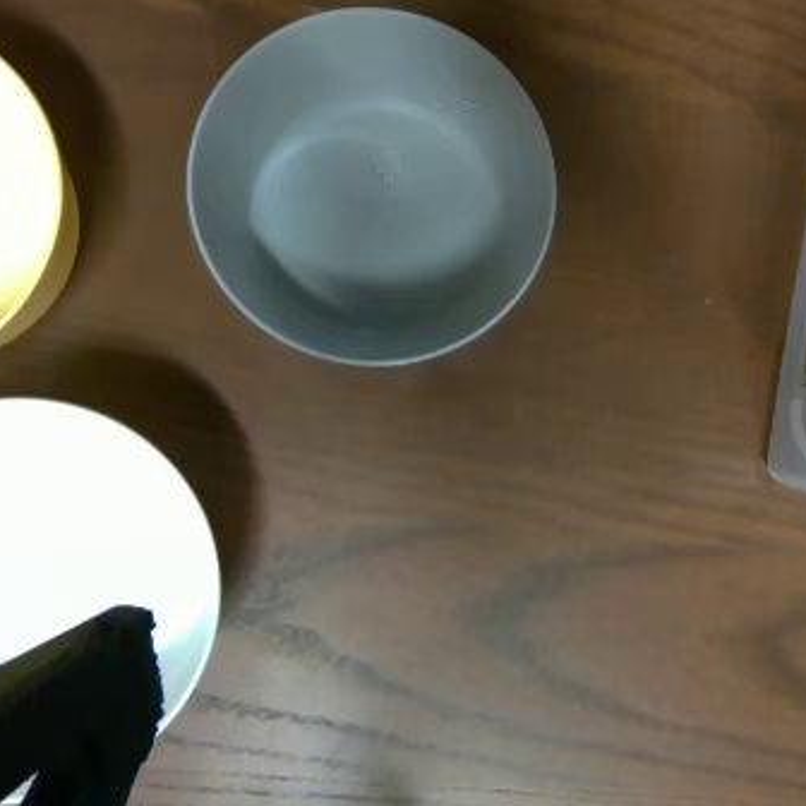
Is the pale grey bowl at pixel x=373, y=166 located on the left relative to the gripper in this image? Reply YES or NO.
YES
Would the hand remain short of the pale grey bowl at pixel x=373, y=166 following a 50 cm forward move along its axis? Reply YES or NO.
NO
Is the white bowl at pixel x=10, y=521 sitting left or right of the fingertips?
left
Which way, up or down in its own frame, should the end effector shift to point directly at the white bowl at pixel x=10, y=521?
down
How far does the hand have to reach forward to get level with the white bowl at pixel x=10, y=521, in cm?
around 15.0 cm
